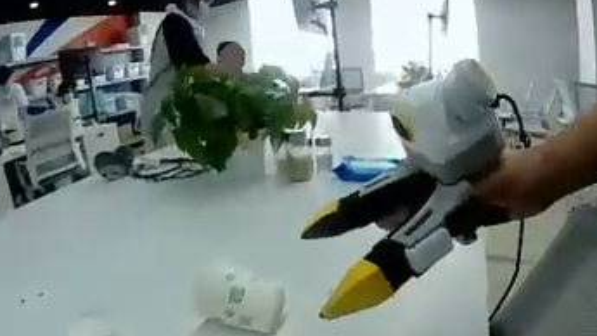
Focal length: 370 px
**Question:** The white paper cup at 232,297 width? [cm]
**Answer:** Approx. 5.9 cm.

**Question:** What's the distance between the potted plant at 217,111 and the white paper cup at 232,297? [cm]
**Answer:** Approx. 50.9 cm.

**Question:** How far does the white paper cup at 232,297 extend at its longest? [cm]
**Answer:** Approx. 10.2 cm.

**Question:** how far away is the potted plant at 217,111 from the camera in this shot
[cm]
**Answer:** Approx. 77.1 cm.

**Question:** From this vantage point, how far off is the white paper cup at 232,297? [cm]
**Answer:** Approx. 37.5 cm.

